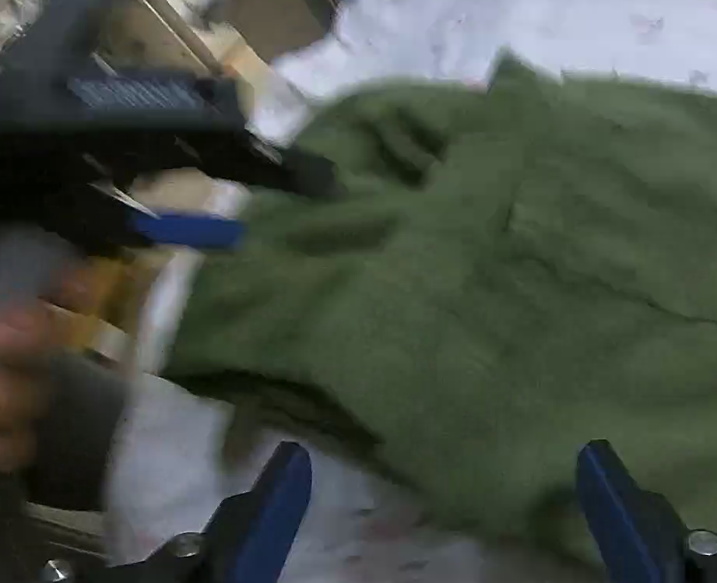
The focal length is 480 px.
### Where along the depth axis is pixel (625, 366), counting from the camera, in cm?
13.6

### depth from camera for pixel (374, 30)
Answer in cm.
44.8

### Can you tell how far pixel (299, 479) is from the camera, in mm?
107

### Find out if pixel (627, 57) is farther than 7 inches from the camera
Yes.

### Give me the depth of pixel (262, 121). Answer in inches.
17.3

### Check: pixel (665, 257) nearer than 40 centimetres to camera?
Yes.

